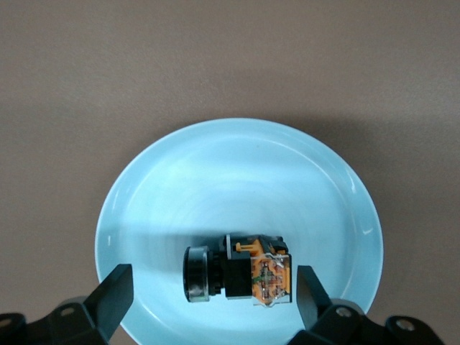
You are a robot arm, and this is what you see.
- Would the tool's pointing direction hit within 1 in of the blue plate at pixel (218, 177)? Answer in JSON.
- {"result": false}
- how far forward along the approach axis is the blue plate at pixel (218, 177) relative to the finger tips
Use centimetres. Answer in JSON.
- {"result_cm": 2.7}
